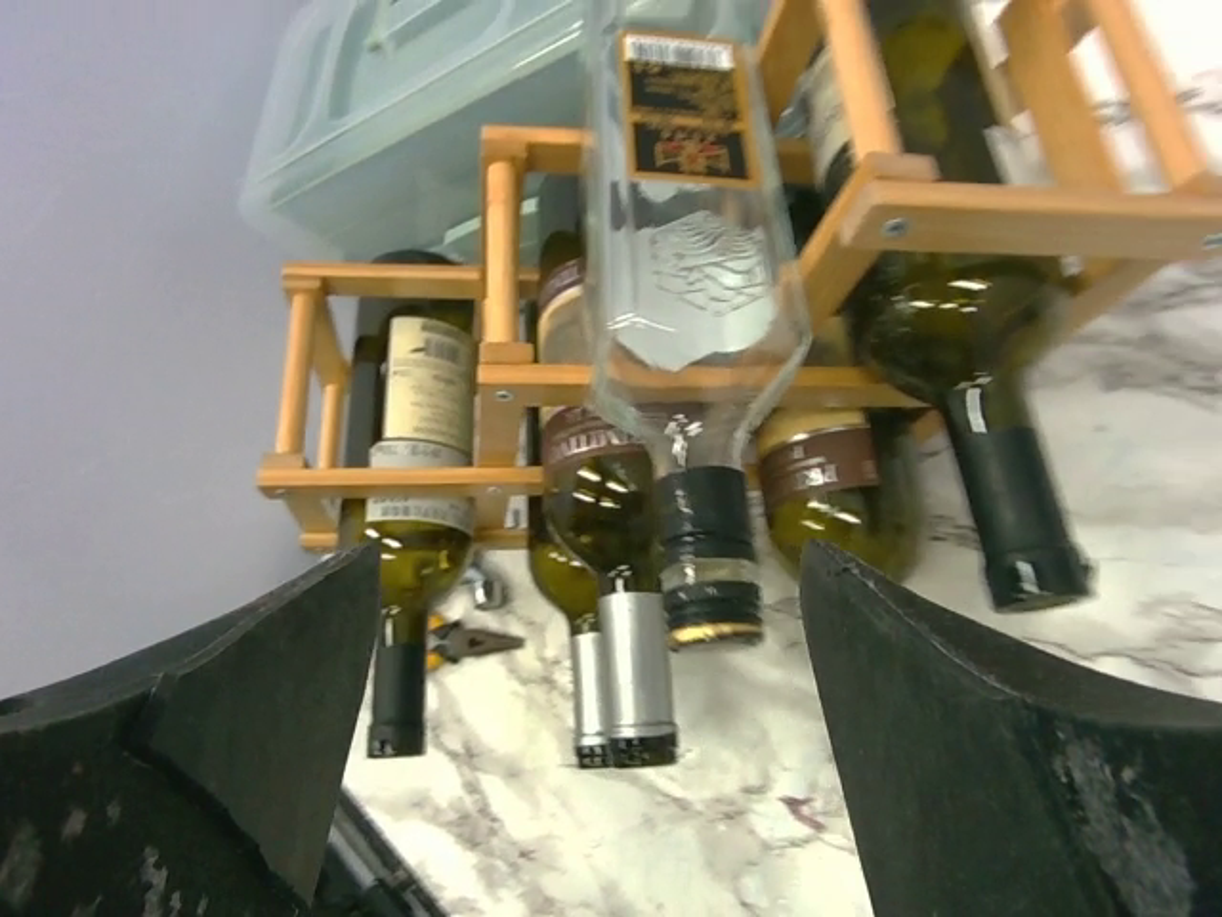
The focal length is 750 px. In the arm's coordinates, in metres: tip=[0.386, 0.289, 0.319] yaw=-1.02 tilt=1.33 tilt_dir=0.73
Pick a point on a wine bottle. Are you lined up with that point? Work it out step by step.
Wine bottle: at (426, 344)
Going straight down, the gripper lands at: (764, 622)
Offset right in the image: about -0.217 m
Offset up in the image: about 0.195 m
Image right, in the arm's axes = (cos(yaw), sin(yaw)) = (cos(-1.02), sin(-1.02)) = (0.523, -0.852)
Image up, in the arm's axes = (-sin(yaw), cos(yaw)) = (0.852, 0.523)
Move = offset right * image right + offset up * image up = -0.217 * (0.523, -0.852) + 0.195 * (0.852, 0.523) = (0.053, 0.287) m
Target = tip + move = (0.386, 0.289) + (0.053, 0.287) = (0.439, 0.576) m
Distance to move = sqrt(0.053^2 + 0.287^2) = 0.292 m
Lined up (within 0.02 m)? 0.292 >= 0.02, so no
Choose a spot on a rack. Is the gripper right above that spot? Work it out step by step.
Rack: at (892, 205)
Going straight down, the gripper lands at: (764, 622)
Offset right in the image: about 0.057 m
Offset up in the image: about 0.103 m
Image right, in the arm's axes = (cos(yaw), sin(yaw)) = (cos(-1.02), sin(-1.02)) = (0.523, -0.852)
Image up, in the arm's axes = (-sin(yaw), cos(yaw)) = (0.852, 0.523)
Move = offset right * image right + offset up * image up = 0.057 * (0.523, -0.852) + 0.103 * (0.852, 0.523) = (0.118, 0.005) m
Target = tip + move = (0.386, 0.289) + (0.118, 0.005) = (0.504, 0.294) m
Distance to move = sqrt(0.118^2 + 0.005^2) = 0.118 m
Lined up (within 0.02 m)? 0.118 >= 0.02, so no
